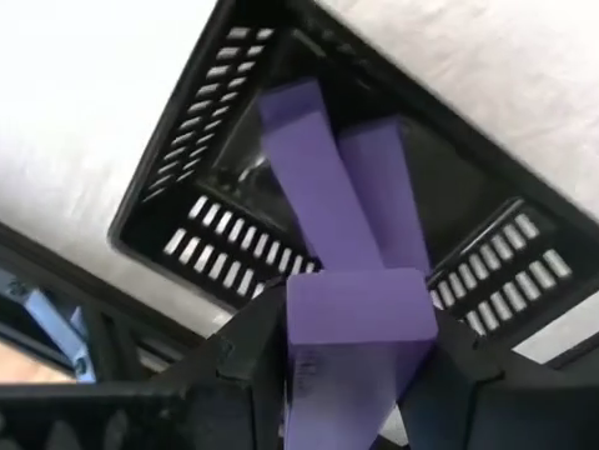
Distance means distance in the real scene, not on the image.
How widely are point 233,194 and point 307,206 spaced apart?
0.172ft

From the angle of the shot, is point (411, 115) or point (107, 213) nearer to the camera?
point (411, 115)

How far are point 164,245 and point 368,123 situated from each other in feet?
0.334

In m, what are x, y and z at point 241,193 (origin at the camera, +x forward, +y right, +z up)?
(0.202, -0.029, 0.016)

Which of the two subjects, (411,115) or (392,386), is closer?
(392,386)

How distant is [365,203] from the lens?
0.549ft

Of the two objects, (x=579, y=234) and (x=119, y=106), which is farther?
(x=119, y=106)

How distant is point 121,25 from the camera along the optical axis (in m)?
0.166

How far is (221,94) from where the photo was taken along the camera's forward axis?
0.157 metres

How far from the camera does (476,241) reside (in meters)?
0.198

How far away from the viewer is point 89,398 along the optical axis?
3.4 cm

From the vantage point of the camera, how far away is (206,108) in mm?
151

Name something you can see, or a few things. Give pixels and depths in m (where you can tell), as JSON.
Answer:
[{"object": "black mesh basket", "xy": [184, 188]}, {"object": "purple block", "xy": [356, 311], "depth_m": 0.074}]

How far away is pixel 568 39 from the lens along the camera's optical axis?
154mm

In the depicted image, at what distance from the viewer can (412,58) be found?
0.535 ft

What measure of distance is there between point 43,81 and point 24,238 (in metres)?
0.096

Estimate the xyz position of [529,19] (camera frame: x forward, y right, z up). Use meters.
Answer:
(0.152, 0.087, 0.078)

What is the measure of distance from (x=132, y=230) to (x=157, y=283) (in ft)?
0.282
